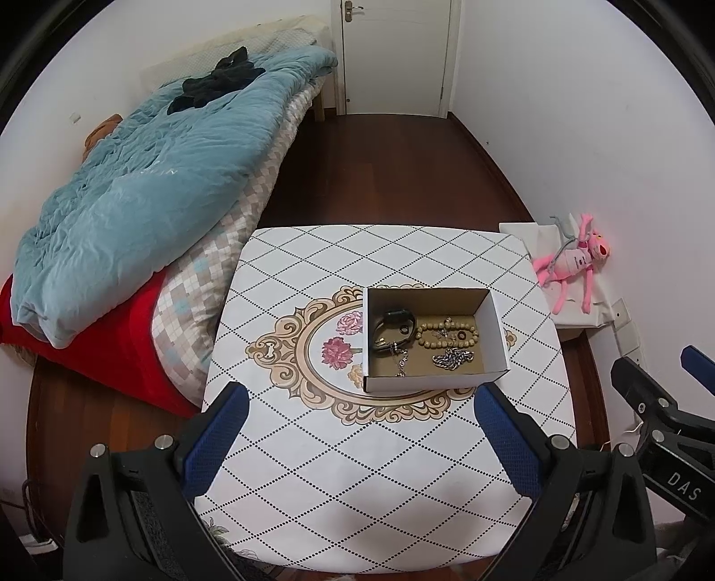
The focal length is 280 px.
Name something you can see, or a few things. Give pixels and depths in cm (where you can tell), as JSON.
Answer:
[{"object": "blue quilt", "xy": [143, 187], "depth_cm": 35.4}, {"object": "silver chain", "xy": [452, 357]}, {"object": "black watch", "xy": [393, 328], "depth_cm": 39.7}, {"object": "door", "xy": [393, 54]}, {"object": "small open cardboard box", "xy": [428, 383], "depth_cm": 31.6}, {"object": "table", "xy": [358, 469], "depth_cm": 29.6}]

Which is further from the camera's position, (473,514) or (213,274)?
(213,274)

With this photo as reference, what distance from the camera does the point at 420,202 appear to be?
124.0 cm

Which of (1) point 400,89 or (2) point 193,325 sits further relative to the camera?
(1) point 400,89

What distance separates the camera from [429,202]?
48.98 inches

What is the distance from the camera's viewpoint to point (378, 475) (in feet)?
0.957

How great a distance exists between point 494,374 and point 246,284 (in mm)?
403

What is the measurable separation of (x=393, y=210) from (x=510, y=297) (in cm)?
89.2

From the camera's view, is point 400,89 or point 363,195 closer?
point 363,195

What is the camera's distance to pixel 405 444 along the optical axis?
1.026 feet

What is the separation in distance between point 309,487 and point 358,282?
315 millimetres

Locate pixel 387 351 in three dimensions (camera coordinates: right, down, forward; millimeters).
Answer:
(38, 66, 377)

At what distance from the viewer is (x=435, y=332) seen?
1.282 ft

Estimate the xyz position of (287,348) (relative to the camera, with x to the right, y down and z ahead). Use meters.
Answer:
(-0.104, 0.064, 0.383)

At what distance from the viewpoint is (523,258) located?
47.1cm

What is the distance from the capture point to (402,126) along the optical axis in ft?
5.758

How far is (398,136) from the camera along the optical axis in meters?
1.645

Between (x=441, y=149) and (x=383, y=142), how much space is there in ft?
1.284
